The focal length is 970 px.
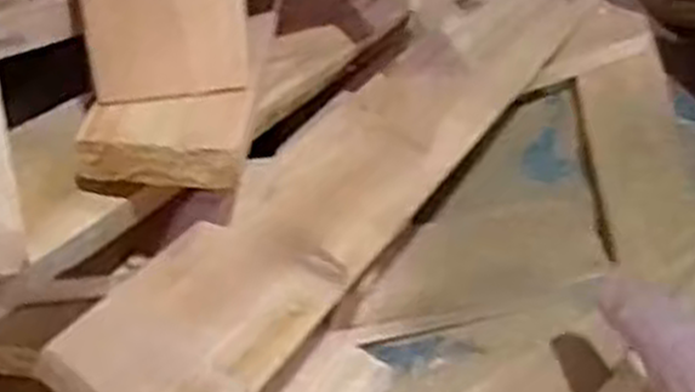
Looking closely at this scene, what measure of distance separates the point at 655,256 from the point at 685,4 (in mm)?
282

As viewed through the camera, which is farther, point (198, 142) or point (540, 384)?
point (540, 384)

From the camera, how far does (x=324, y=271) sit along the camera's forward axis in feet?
1.443

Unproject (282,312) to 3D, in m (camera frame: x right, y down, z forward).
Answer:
(-0.028, 0.049, 0.409)

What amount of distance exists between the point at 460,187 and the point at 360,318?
0.529ft

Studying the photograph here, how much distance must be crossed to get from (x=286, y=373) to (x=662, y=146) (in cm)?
37.1

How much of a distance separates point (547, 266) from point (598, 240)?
1.75 inches

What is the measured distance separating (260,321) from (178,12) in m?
0.132

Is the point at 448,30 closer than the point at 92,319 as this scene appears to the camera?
No

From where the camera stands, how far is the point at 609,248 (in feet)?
2.117

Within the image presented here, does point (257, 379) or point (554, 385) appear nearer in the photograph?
point (257, 379)

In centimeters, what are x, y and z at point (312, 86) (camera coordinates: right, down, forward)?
(-2.0, -6.2, 55.6)

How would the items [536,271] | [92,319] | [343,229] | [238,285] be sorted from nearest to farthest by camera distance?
[92,319] < [238,285] < [343,229] < [536,271]

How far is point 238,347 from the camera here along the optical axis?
386 mm

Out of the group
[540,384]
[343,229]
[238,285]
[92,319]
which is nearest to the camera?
[92,319]

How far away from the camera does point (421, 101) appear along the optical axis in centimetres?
56.6

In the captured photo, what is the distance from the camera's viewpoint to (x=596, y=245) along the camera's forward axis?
0.645 meters

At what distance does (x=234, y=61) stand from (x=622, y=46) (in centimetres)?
45.8

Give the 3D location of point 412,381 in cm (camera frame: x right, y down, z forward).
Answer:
(3.9, 11.1, 57.7)

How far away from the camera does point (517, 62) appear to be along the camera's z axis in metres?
0.652

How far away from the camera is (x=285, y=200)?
454 mm

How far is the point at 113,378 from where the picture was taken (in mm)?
345

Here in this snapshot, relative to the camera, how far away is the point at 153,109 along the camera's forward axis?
409 millimetres
